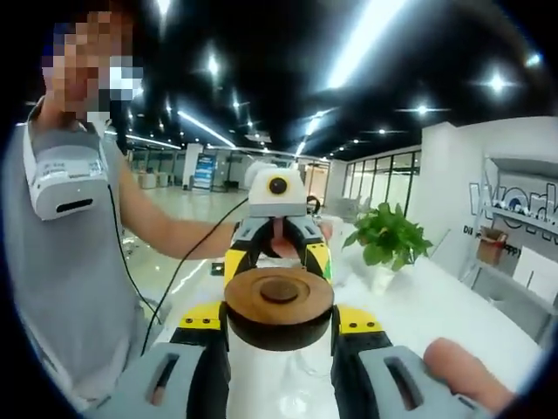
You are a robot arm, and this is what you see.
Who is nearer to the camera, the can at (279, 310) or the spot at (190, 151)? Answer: can at (279, 310)
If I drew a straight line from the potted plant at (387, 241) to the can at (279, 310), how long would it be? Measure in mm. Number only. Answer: 642
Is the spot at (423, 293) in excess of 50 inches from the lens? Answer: no
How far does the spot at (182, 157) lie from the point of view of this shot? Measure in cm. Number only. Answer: 540.3
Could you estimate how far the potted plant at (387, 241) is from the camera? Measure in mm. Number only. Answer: 610
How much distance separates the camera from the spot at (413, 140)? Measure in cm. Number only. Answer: 333.8
